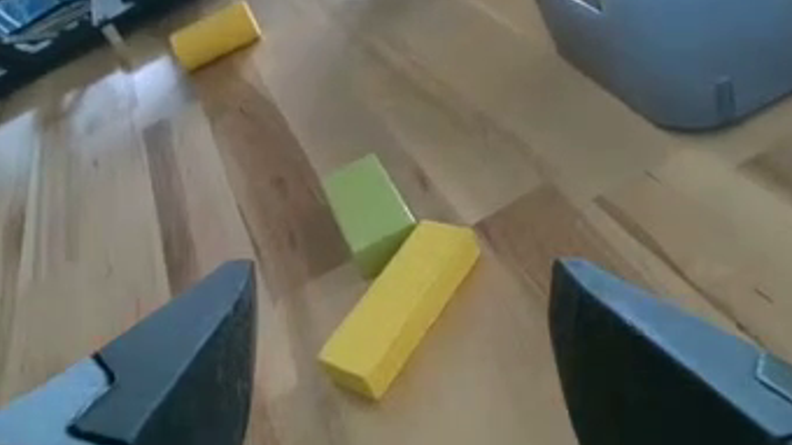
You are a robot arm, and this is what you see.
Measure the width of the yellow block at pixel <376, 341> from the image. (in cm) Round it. 3 cm
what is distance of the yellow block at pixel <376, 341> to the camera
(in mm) 267 mm
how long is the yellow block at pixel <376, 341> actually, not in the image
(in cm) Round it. 8 cm
